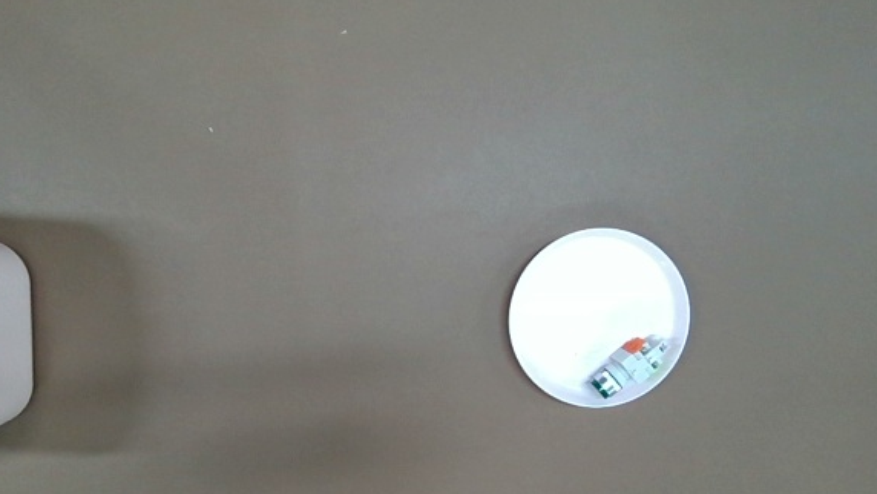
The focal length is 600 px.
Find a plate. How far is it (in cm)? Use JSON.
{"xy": [600, 289], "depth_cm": 61.5}
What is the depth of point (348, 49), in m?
0.59
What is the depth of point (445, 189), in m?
0.61
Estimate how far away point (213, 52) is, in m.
0.60
